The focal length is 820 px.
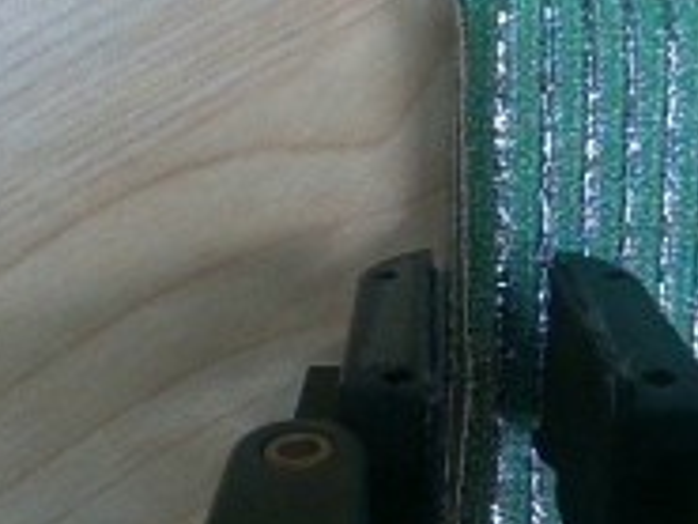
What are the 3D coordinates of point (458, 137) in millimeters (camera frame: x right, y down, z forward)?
(15, -17, 111)

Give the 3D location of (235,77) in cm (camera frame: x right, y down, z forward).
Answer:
(-1.5, -2.5, 11.6)

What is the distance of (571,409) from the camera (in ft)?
0.28

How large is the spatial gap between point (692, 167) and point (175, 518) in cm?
8.6

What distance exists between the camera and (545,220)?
0.10m

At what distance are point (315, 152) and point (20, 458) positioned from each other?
58 millimetres

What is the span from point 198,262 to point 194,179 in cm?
1.1

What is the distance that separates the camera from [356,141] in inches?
4.69

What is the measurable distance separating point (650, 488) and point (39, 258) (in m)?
0.08

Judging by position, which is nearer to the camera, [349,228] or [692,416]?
[692,416]

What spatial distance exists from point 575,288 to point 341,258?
0.127 feet

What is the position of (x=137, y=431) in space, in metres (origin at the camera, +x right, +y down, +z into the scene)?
(-0.029, 0.024, 0.115)

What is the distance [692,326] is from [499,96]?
4.1 centimetres

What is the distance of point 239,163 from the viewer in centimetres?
11.7

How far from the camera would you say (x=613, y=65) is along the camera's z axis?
101 mm

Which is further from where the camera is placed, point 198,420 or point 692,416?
point 198,420

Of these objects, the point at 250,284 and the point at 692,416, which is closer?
the point at 692,416

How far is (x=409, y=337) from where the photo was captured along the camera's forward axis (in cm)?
8.3

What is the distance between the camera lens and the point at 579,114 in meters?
0.10

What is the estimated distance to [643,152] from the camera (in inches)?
4.06

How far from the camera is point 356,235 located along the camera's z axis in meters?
0.12
